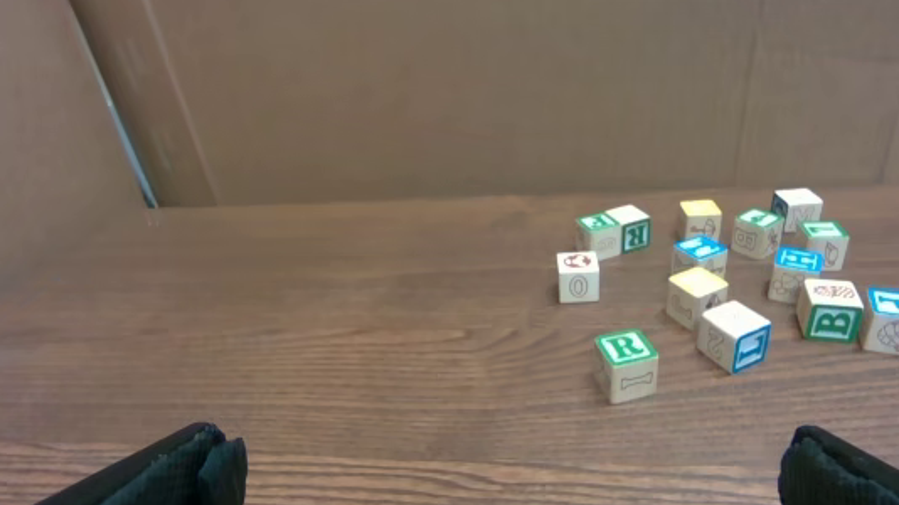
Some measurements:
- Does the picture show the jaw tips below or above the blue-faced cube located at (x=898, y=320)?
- The jaw tips appear below the blue-faced cube located at (x=898, y=320) in the picture.
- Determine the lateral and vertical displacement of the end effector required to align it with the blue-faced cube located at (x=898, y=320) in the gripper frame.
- To line the gripper up with the blue-faced cube located at (x=898, y=320) in its own frame, it should move 250 millimeters to the right and 107 millimeters down.
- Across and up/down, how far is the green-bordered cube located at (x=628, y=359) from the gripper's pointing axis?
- You'd move 80 millimeters to the right and 120 millimeters down.
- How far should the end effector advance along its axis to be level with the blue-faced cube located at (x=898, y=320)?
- It's 214 millimeters.
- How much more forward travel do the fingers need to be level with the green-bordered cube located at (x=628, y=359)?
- Around 192 millimeters forward.
